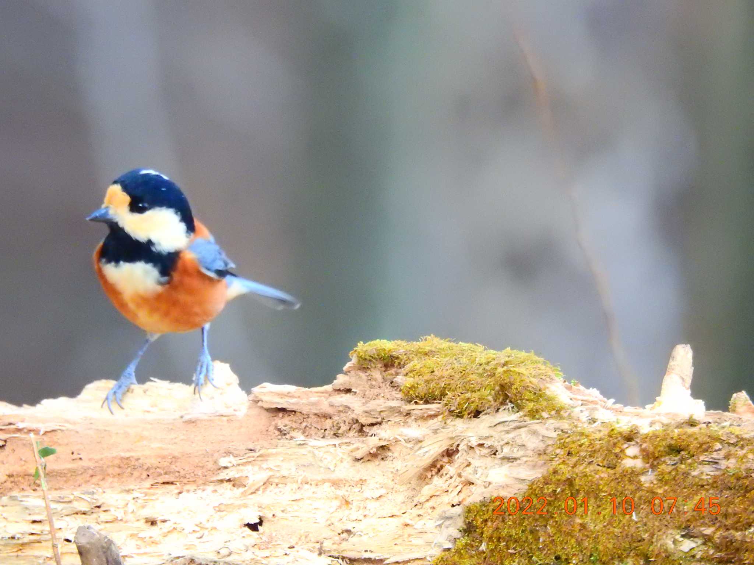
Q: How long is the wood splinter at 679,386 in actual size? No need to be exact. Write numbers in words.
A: one inch
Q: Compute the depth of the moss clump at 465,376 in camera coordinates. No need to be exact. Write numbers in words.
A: twelve inches
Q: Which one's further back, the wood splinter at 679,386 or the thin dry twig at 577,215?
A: the thin dry twig
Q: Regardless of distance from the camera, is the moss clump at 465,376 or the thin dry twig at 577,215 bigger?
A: the thin dry twig
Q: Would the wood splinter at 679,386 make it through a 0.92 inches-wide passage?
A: yes
